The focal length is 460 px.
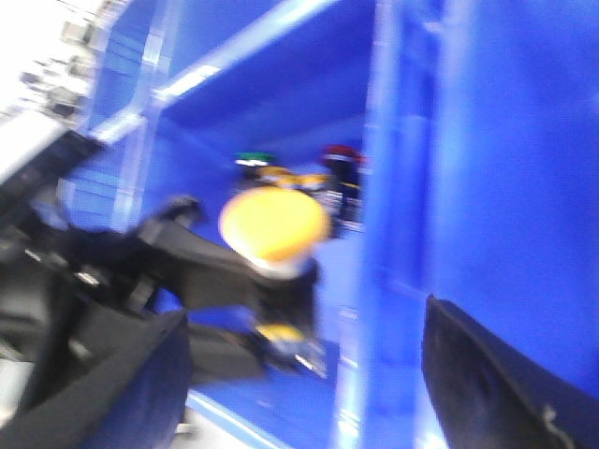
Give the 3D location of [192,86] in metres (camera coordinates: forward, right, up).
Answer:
(0.499, -0.112, 0.137)

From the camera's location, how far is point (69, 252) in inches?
8.50

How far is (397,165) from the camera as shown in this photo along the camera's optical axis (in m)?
0.282

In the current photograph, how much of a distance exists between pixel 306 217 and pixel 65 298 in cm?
12.0

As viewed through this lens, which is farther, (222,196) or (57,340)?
(222,196)

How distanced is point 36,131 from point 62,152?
15mm

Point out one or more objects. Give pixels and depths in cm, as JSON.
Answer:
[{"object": "orange bottle cap", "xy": [299, 182], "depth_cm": 54.7}]

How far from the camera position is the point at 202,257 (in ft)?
0.738

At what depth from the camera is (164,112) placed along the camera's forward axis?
0.564m

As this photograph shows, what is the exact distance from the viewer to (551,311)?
0.264 metres

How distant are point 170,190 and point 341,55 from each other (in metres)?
0.333

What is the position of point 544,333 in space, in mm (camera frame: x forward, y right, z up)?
(258, 137, -66)

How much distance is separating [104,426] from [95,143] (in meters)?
0.195

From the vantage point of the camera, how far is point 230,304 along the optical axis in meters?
0.238

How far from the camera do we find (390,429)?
255 millimetres

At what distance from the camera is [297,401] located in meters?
0.361

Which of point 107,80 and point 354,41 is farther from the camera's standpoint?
point 107,80
